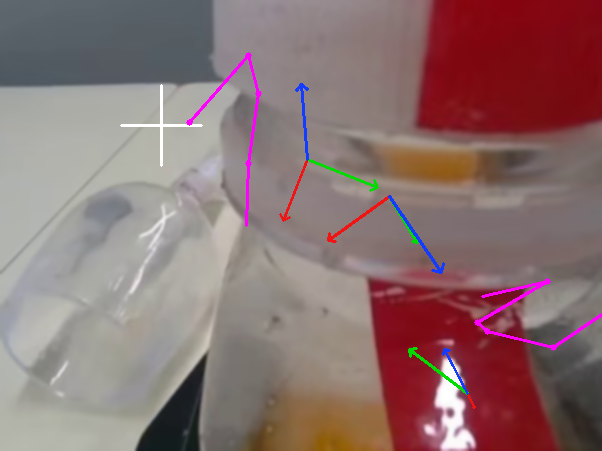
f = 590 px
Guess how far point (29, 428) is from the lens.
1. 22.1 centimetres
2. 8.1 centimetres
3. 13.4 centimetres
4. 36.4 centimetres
1
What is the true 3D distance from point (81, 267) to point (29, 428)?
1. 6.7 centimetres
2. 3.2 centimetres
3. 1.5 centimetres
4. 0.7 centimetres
1
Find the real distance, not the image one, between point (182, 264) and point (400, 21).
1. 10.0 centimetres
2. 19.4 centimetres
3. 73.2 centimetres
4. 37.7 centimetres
2
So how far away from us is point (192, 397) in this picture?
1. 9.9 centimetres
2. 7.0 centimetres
2
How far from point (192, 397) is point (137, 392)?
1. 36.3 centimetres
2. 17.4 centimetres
2
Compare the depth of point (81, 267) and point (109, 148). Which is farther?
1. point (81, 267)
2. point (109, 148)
2
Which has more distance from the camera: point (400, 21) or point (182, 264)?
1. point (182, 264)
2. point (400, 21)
1
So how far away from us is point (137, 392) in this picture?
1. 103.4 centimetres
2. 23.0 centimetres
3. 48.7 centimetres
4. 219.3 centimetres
2
